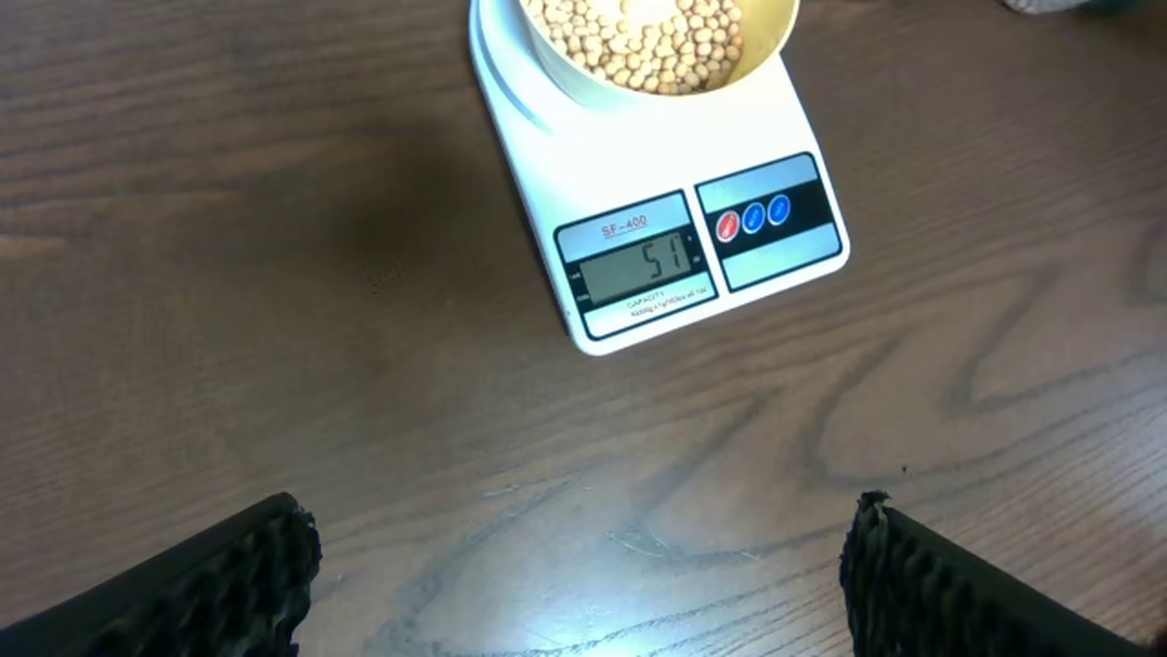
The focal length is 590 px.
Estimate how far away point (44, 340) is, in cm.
25.0
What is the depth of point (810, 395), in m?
0.30
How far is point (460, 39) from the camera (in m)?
0.30
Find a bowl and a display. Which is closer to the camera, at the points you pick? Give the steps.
Bowl: pixel (577, 84), depth ≈ 23.6 cm
Display: pixel (650, 263), depth ≈ 27.9 cm
Depths: 23.6 < 27.9
Closer to the camera: bowl
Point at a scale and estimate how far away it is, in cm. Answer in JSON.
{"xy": [679, 198], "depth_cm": 28.3}
